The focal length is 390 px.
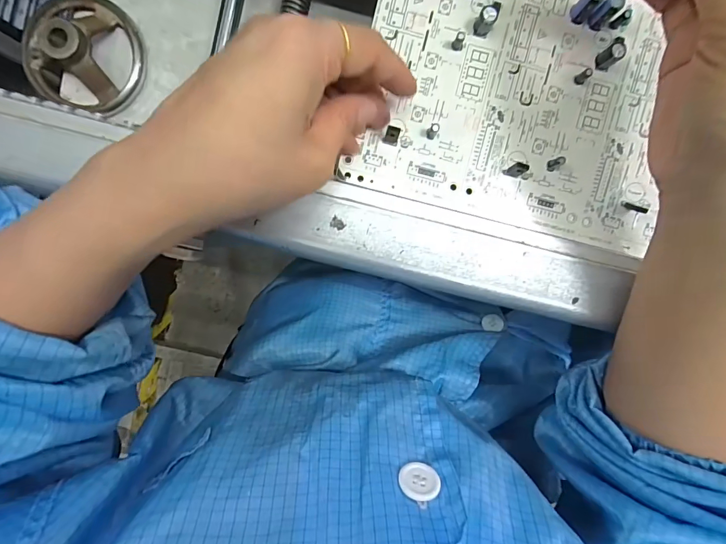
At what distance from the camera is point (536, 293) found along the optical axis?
0.234m

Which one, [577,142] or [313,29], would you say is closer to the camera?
[313,29]

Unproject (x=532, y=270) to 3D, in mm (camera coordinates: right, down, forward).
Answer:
(102, -1, 233)

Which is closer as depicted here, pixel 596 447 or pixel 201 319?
pixel 596 447

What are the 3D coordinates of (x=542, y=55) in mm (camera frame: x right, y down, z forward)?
(107, -129, 231)

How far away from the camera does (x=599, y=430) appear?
227mm

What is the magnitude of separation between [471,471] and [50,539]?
190mm

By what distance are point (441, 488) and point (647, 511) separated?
0.109 meters

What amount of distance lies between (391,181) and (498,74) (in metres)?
0.090

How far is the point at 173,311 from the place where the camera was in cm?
96.3

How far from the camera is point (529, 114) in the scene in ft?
0.768

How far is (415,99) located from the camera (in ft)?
0.758

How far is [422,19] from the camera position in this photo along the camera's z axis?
22.7 centimetres

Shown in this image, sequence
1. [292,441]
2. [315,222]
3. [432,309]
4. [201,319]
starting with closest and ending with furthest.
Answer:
[292,441], [315,222], [432,309], [201,319]

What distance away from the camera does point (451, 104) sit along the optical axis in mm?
233

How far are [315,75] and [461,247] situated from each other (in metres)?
0.127

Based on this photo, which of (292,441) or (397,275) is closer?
(292,441)

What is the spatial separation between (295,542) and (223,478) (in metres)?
0.048

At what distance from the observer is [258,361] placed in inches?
13.52

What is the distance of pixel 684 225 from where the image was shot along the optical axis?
0.179 m

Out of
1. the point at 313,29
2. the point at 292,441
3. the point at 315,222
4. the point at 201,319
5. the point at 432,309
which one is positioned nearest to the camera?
the point at 313,29

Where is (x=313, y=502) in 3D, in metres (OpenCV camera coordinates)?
(-0.023, 0.107, 0.180)

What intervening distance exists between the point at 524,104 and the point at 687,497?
0.224m
